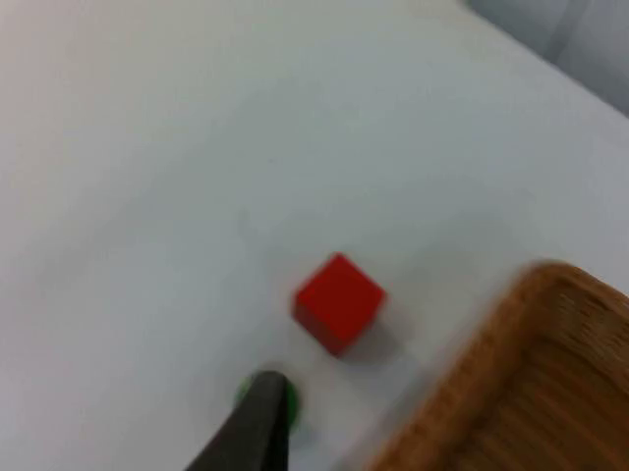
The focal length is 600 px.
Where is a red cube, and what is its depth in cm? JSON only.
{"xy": [337, 303], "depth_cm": 41.0}
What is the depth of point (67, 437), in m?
0.41
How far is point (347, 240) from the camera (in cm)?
48.9
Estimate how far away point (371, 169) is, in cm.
52.3
